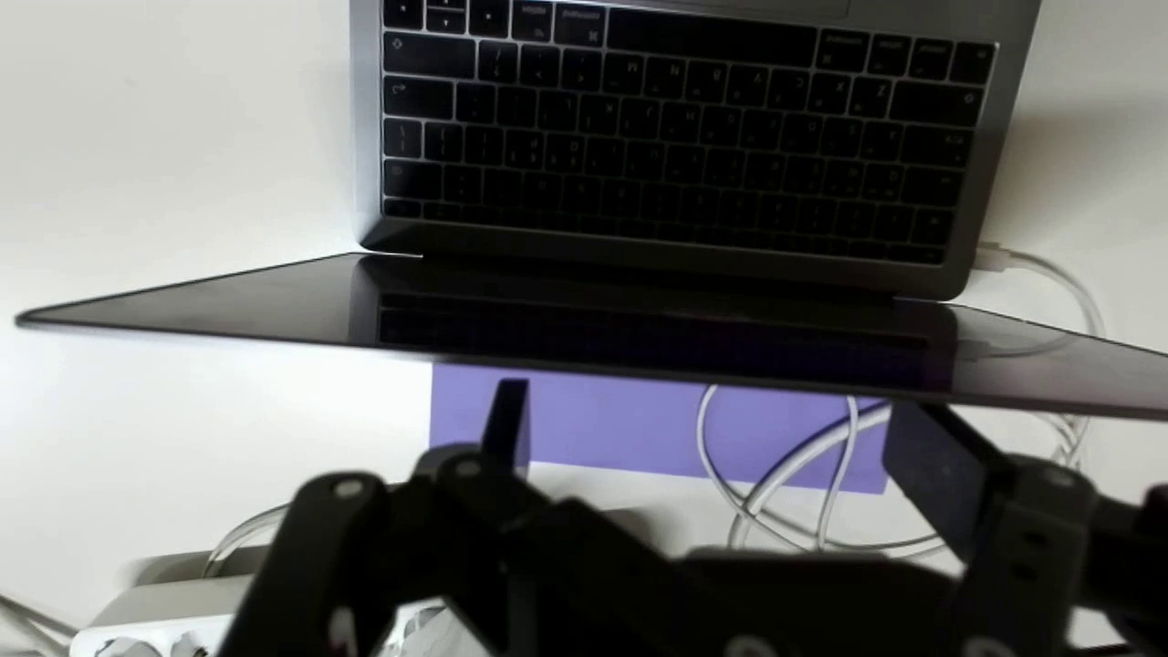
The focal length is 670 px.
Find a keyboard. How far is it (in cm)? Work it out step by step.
Position in the image: (634, 124)
Edges: (383, 101), (969, 154)
Size in the image = sqrt((969 - 383)^2 + (154 - 101)^2) = 588 px
Real size ≈ 27.4 cm
Depth = focal length * real size / size in the image = 670 * 27.4 / 588 = 31.2 cm
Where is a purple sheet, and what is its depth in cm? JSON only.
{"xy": [610, 422], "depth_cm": 36.6}
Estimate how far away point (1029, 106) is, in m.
0.32
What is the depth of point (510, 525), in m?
0.10
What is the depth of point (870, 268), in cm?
33.0
